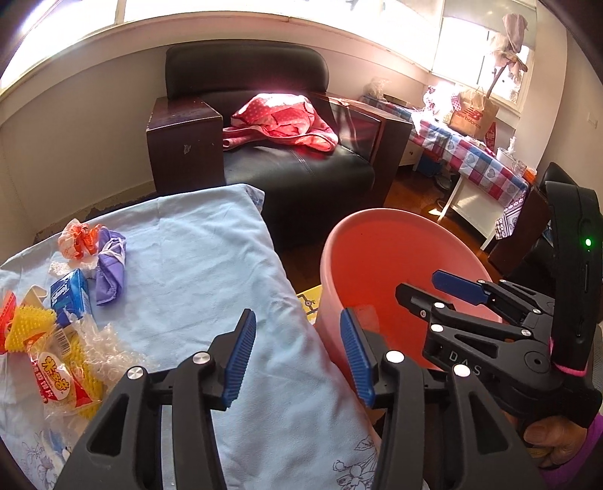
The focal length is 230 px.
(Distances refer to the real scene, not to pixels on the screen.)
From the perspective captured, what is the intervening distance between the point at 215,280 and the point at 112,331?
118 mm

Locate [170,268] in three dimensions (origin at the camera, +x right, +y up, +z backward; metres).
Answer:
(-0.141, -0.014, -0.228)

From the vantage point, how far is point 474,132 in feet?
3.56

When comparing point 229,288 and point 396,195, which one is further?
point 396,195

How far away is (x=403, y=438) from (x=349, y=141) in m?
0.97

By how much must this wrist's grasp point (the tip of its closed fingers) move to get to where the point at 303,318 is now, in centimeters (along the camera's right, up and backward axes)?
(0.4, -2.2, -7.3)

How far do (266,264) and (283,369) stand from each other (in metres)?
0.11

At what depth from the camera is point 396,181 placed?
4.987 ft

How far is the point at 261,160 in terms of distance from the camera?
668 millimetres

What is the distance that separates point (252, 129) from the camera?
2.351 ft

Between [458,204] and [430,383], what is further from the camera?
[458,204]

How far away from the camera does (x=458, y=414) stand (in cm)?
4.5

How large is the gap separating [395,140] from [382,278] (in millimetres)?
666

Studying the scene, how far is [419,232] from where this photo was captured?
0.947 ft

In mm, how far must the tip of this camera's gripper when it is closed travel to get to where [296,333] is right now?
65

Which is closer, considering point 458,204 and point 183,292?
point 183,292

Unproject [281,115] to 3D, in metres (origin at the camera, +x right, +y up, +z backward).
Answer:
(-0.066, 0.523, -0.755)

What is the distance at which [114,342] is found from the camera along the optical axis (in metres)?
0.13

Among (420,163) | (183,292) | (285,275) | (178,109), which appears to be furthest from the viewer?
(420,163)

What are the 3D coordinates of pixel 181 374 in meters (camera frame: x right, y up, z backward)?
(-0.040, -0.041, -0.065)

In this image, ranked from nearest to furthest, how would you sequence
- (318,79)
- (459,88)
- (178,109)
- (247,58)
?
(178,109), (247,58), (318,79), (459,88)

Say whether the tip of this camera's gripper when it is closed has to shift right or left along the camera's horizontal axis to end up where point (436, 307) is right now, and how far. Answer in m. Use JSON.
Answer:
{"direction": "right", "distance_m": 0.085}

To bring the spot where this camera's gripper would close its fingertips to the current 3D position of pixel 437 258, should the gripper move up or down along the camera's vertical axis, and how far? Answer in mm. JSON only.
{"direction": "up", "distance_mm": 31}

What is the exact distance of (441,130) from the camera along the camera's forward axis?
1047 millimetres

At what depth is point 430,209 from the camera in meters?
1.34

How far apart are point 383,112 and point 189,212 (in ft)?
2.87

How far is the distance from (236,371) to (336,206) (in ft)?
2.52
